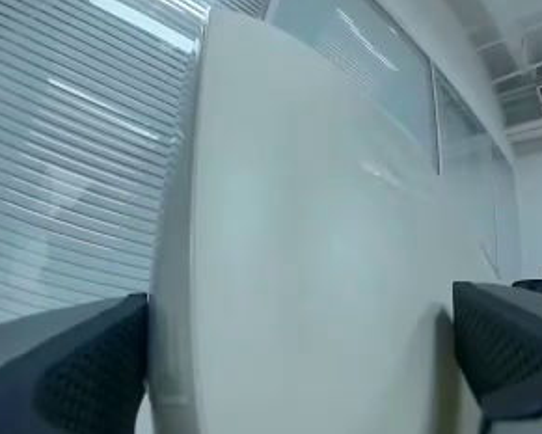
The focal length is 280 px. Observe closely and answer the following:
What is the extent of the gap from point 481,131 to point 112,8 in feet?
8.14

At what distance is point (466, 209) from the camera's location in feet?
4.68

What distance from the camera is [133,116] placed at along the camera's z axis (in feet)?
1.71

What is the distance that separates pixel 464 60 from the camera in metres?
1.74

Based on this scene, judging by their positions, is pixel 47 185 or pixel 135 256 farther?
pixel 135 256

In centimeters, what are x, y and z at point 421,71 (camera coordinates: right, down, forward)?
(81.6, -75.8, 123.8)

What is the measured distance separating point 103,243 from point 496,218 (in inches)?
94.99

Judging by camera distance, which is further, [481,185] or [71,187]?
[481,185]

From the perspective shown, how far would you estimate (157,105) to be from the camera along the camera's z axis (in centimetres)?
54.7

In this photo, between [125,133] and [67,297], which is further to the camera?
[125,133]

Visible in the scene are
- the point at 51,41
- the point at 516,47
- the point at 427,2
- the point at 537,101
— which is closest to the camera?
the point at 51,41

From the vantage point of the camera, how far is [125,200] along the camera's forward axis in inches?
20.46

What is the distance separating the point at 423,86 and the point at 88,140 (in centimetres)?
148.5

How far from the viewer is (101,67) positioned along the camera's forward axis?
0.48m

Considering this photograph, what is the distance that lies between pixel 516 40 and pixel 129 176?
128.52 inches

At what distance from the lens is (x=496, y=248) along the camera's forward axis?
5.684ft

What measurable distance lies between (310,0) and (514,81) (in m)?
2.91

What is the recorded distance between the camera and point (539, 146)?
7.454ft

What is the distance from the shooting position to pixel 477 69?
76.23 inches

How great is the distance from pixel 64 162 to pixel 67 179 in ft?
0.10

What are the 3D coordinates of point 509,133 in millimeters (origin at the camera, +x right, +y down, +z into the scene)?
(2560, -777, 2304)

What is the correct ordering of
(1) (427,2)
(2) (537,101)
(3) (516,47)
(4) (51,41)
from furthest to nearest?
(2) (537,101), (3) (516,47), (1) (427,2), (4) (51,41)

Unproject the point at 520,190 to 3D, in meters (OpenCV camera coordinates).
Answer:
(2.706, -0.143, 2.405)
